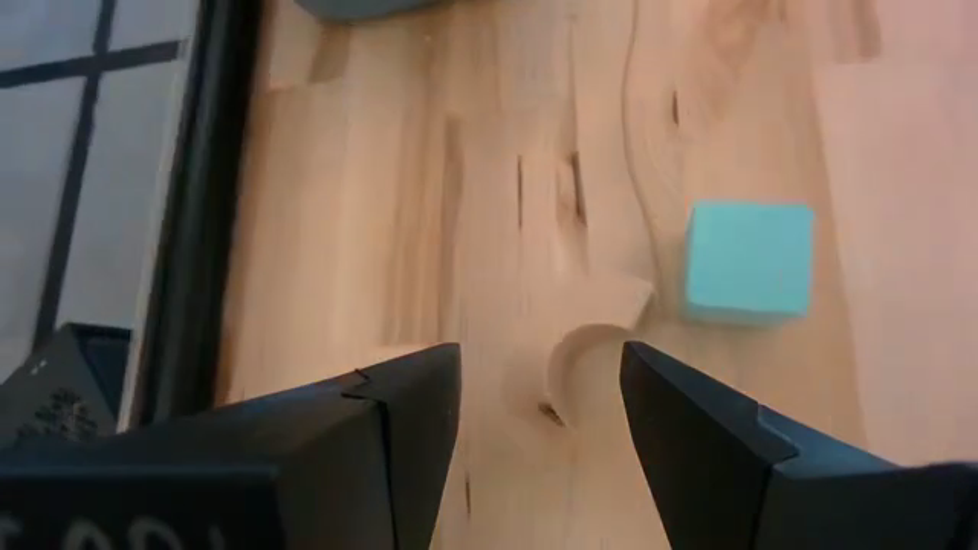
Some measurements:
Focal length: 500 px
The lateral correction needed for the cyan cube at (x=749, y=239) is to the right.
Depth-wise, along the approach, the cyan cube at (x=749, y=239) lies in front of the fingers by 0.025 m.
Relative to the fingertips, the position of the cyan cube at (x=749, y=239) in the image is higher.
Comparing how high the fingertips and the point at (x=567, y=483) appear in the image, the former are higher.
